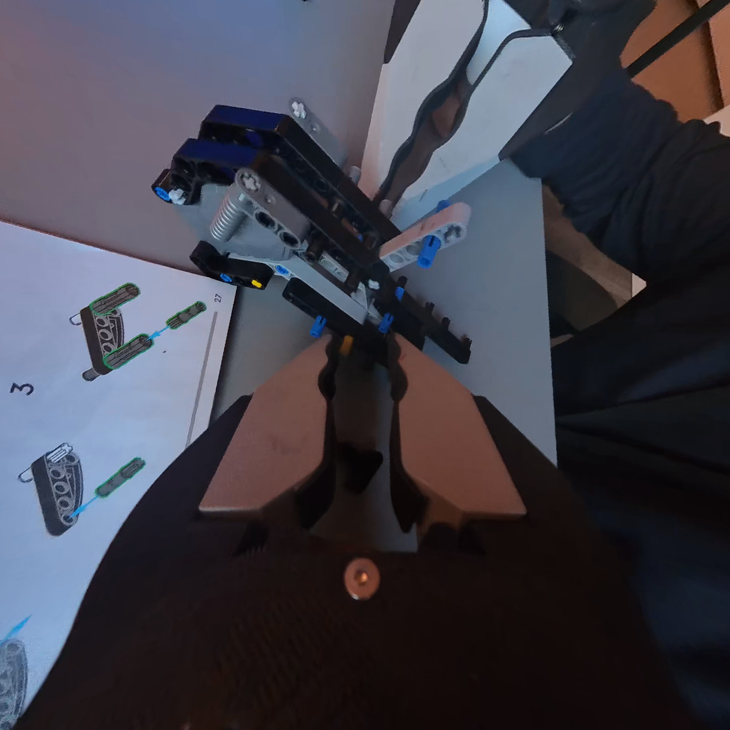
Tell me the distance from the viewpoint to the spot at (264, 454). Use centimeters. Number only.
7.5
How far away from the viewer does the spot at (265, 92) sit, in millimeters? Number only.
160
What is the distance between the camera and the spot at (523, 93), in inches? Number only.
4.9
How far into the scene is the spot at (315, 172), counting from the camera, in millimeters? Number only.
97
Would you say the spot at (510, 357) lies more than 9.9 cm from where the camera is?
Yes
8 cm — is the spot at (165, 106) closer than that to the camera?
No
